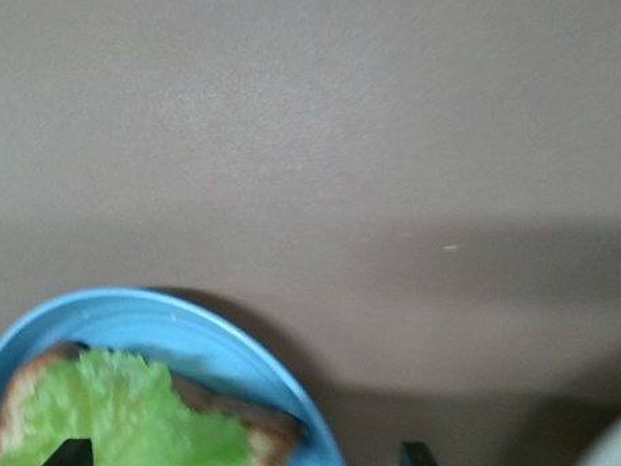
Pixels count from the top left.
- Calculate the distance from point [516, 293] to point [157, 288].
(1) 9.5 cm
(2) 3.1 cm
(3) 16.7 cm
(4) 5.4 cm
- (3) 16.7 cm
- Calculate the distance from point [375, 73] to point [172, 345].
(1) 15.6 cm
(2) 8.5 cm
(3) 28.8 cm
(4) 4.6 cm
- (1) 15.6 cm
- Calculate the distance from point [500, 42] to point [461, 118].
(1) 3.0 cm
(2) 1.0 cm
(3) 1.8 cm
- (1) 3.0 cm
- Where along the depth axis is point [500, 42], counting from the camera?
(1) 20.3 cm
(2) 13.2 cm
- (1) 20.3 cm
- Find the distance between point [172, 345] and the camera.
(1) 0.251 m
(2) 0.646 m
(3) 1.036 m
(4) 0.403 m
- (1) 0.251 m
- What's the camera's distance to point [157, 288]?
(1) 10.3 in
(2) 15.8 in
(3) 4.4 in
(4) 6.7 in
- (1) 10.3 in
